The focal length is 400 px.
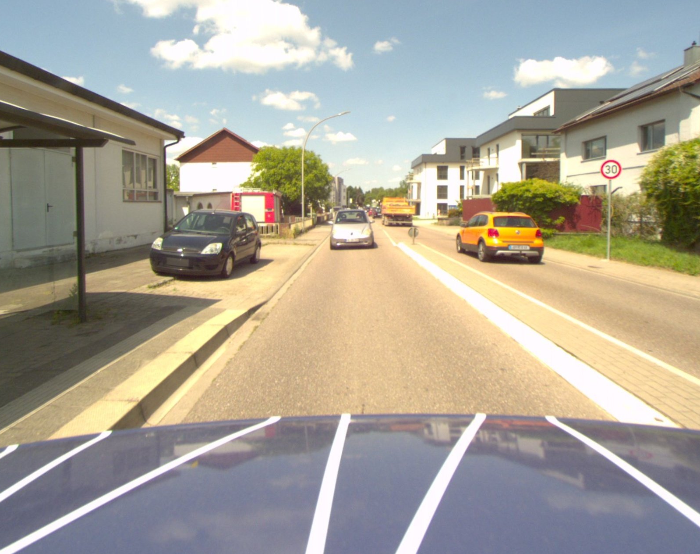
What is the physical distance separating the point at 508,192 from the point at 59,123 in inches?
684

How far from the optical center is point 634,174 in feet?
71.1

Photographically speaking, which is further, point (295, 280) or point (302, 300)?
point (295, 280)

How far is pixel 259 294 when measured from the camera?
7976mm

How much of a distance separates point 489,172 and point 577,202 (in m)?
35.9

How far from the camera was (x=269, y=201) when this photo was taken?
21.4 meters

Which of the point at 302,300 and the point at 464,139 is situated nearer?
the point at 302,300

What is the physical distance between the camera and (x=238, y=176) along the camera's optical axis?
39.8m

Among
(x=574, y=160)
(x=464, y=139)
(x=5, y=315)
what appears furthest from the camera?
(x=464, y=139)

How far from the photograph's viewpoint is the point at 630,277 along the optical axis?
9916mm

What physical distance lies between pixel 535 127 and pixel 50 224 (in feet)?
139

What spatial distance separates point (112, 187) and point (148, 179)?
267 centimetres

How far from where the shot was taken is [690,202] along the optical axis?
31.7 feet

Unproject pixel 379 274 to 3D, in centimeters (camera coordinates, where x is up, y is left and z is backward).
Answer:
(10, -74, -1008)

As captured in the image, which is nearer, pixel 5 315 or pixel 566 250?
pixel 5 315

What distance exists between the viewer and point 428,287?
832 centimetres

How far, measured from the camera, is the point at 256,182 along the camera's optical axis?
36.2m

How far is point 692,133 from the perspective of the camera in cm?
1752

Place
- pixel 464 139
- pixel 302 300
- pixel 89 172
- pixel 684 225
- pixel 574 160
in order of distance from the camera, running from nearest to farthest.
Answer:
pixel 302 300 → pixel 684 225 → pixel 89 172 → pixel 574 160 → pixel 464 139

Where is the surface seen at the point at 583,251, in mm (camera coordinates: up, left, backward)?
(906, -7933, -13648)

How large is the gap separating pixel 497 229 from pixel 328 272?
467 cm

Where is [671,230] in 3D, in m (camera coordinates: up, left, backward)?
(1.43, -9.52, -11.81)

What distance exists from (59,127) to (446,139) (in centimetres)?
6760
